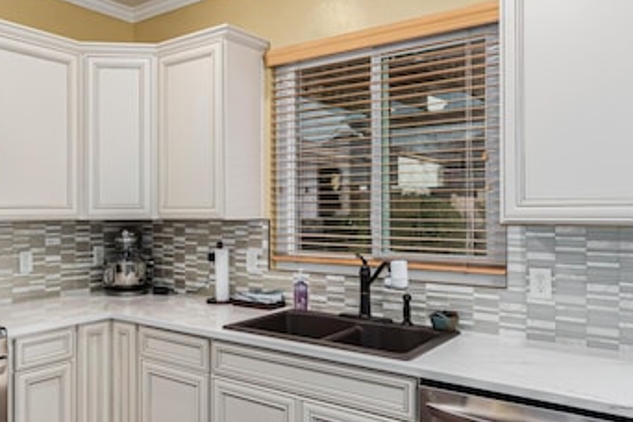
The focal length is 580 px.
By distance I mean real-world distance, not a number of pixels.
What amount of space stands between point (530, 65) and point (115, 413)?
245 cm

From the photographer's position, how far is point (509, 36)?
2142mm

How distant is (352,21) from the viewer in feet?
9.51

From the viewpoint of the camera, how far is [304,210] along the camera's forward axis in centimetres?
314

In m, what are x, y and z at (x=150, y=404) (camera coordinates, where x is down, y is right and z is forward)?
(0.93, -0.81, 2.75)

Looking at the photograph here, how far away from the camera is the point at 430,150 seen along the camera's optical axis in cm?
272

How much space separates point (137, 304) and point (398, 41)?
6.31ft

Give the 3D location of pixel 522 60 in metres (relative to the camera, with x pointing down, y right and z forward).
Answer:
(-0.53, 0.71, 2.12)

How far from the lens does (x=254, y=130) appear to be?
10.4 feet

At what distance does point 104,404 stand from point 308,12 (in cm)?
228

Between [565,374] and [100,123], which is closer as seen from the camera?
[565,374]

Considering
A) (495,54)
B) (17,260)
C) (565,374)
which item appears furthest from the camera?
(17,260)

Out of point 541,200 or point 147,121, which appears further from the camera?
point 147,121

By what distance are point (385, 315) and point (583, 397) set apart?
110 centimetres

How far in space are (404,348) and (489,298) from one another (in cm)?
41

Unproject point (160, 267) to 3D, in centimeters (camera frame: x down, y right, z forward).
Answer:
(36, -101, 361)

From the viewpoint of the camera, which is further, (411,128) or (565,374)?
(411,128)

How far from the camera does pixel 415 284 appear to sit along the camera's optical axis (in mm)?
2693

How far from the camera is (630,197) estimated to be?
6.47 ft

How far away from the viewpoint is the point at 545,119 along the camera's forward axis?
2093 millimetres

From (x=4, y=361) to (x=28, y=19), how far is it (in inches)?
77.4

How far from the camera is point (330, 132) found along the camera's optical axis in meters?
3.04

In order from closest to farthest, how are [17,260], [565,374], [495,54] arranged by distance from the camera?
[565,374] → [495,54] → [17,260]
